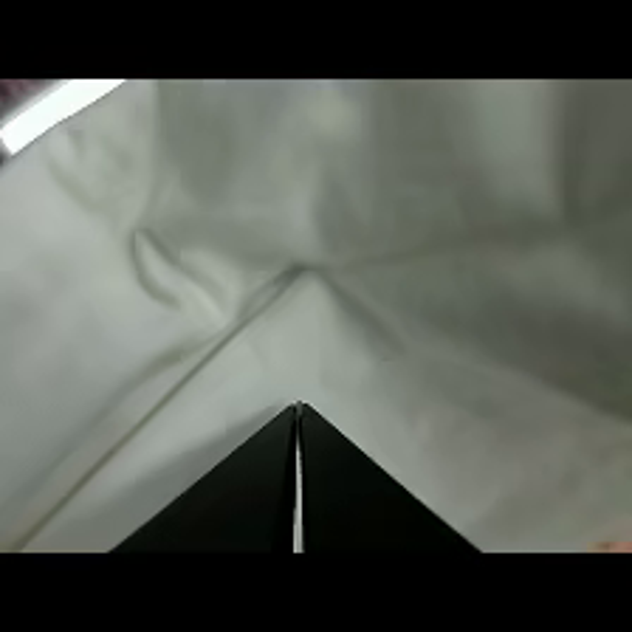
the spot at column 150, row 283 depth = 22 centimetres
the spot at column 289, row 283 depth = 23 centimetres
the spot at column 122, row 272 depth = 21 centimetres
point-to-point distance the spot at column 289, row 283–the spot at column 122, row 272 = 6 centimetres
